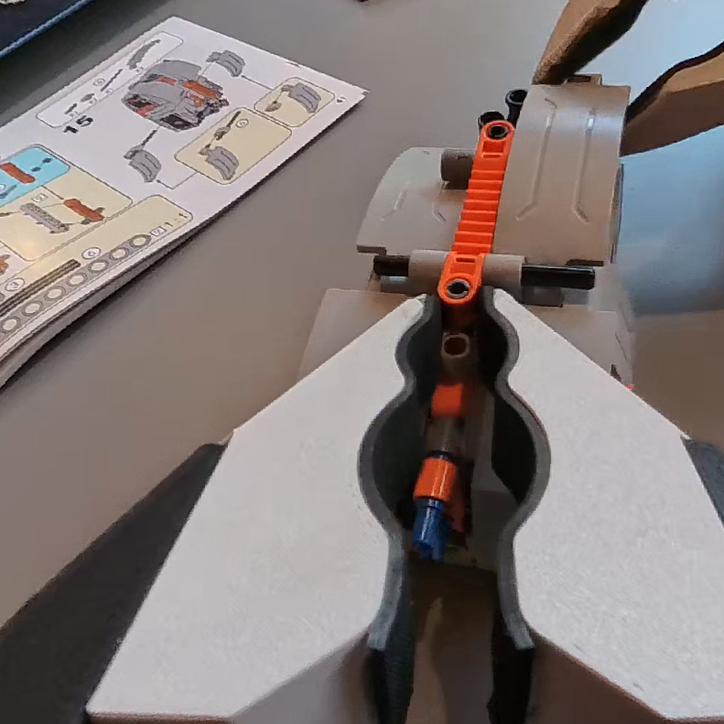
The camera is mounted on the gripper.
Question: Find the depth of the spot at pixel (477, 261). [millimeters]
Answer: 149 millimeters

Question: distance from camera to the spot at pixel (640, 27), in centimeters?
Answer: 28.9 centimeters

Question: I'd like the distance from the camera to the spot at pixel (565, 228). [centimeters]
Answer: 15.0 centimeters

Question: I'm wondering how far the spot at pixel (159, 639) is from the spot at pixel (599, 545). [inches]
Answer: 1.8 inches

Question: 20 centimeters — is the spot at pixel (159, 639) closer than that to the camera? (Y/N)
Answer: Y

